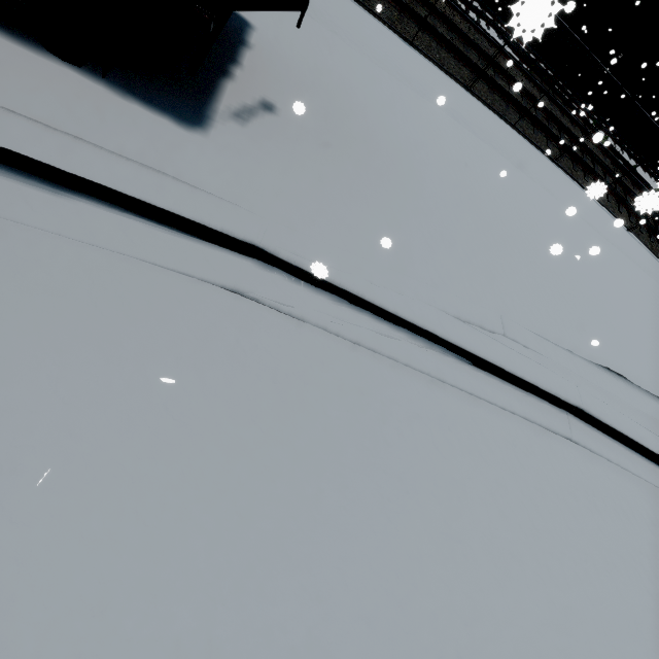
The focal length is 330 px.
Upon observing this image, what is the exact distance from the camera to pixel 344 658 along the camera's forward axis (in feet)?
7.23

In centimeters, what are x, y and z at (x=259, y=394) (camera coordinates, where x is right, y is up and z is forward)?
(-57, -53, 268)

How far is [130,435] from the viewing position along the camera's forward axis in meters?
2.15

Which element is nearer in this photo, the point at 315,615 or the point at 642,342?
the point at 315,615

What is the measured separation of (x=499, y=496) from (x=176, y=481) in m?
3.18

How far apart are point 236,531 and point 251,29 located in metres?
5.99

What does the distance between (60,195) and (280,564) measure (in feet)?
10.3

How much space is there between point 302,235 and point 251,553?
266 centimetres

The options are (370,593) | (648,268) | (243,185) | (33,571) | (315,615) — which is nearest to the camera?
(33,571)

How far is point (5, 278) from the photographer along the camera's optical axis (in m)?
2.18

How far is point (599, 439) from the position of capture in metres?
4.80

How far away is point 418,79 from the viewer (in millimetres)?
7504

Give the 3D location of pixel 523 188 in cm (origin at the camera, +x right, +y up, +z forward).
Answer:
(431, 312, 732)

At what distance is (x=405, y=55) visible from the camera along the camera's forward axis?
25.6 feet

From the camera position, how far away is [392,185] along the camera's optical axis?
15.1 feet

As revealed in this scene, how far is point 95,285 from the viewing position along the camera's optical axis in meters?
2.42

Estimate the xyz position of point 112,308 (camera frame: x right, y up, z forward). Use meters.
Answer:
(-1.59, 0.16, 2.42)

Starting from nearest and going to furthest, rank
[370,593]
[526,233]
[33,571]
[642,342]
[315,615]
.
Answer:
[33,571]
[315,615]
[370,593]
[526,233]
[642,342]

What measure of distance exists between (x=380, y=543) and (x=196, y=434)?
66.8 inches

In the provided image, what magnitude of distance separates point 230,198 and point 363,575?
334cm

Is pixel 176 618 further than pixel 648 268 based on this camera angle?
No

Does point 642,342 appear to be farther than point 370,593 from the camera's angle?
Yes

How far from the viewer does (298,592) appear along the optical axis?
2.22 metres
